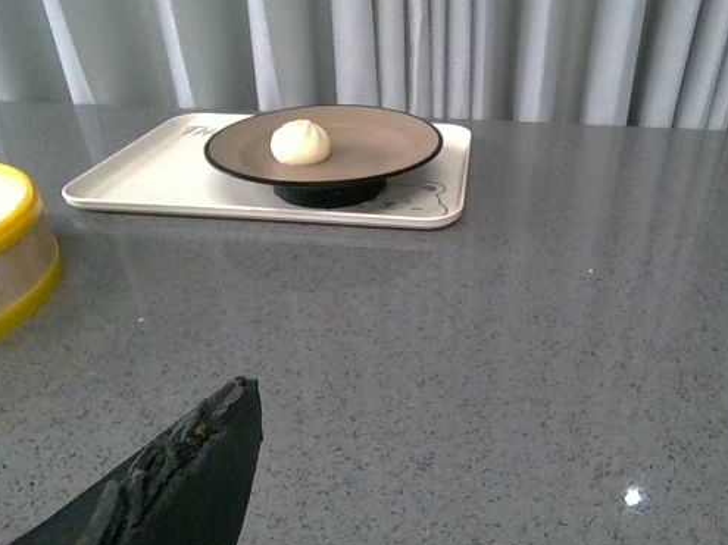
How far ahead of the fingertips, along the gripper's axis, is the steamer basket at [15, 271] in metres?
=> 0.249
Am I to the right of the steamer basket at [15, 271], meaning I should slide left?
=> Yes
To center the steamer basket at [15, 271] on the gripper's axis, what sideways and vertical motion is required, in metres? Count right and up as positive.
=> -0.285, -0.124
